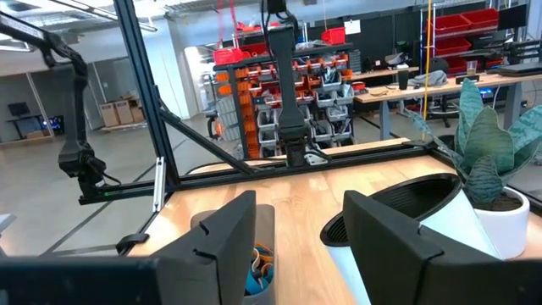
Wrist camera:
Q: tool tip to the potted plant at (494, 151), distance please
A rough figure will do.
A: Approximately 14 inches.
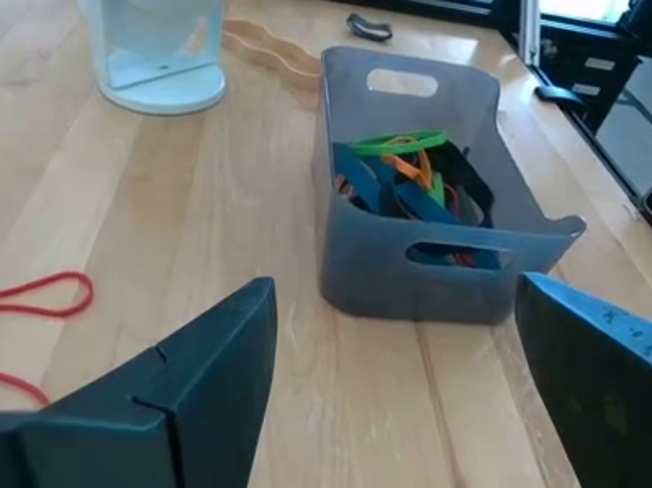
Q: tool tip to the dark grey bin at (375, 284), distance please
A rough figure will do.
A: Approximately 7 inches.
